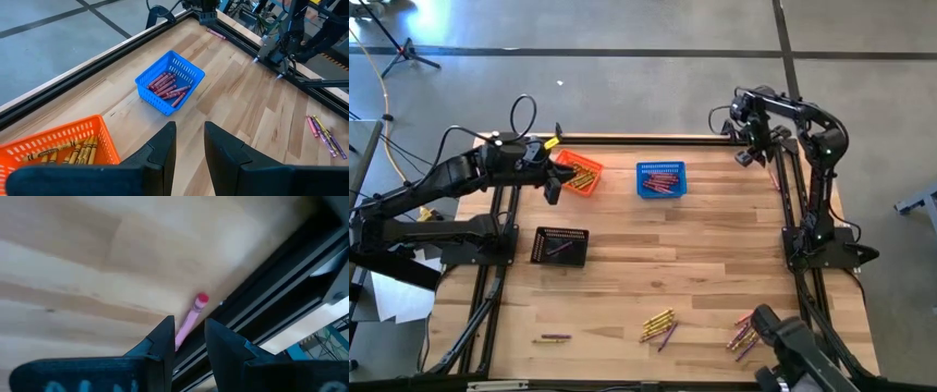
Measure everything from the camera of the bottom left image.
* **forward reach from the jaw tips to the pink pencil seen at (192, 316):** 4.0 centimetres
